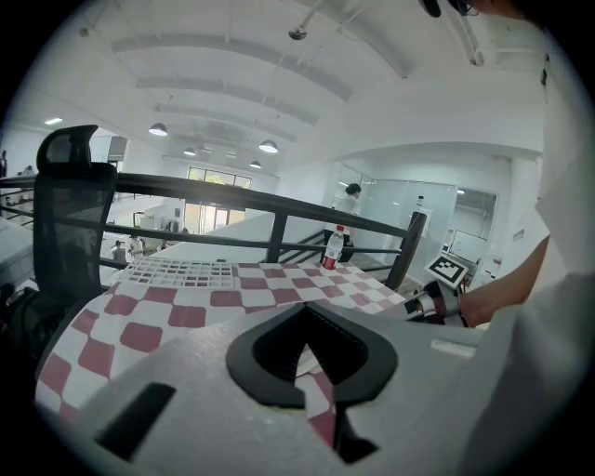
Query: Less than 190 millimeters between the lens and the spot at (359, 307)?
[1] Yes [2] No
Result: [2] No
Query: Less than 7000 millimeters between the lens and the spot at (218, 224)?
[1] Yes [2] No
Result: [1] Yes
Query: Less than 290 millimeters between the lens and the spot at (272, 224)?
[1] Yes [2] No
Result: [2] No
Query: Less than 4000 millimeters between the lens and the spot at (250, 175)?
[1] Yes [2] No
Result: [2] No
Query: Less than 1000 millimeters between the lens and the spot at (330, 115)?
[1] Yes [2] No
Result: [2] No
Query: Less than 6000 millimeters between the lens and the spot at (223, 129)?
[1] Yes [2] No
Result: [1] Yes
